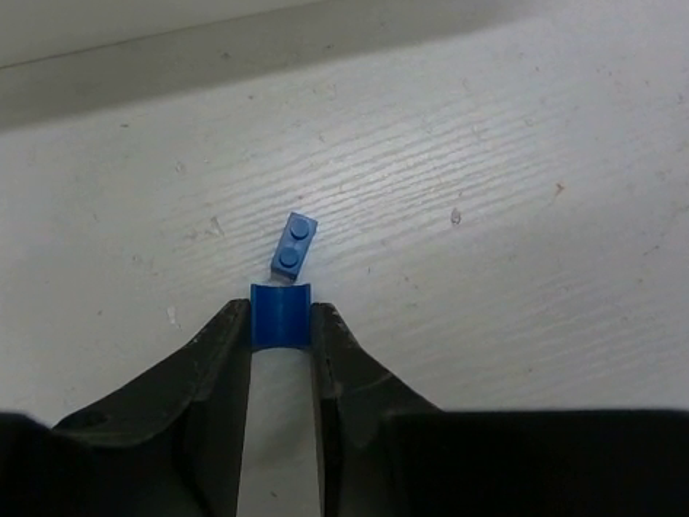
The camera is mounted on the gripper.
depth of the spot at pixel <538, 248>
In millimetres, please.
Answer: About 166 mm from the camera.
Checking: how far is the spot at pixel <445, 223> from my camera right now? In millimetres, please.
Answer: About 164 mm from the camera.
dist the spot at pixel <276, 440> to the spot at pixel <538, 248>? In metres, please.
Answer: I get 0.091 m.
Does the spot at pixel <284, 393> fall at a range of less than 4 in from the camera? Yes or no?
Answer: No.
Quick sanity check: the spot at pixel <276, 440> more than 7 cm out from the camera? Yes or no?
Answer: Yes.
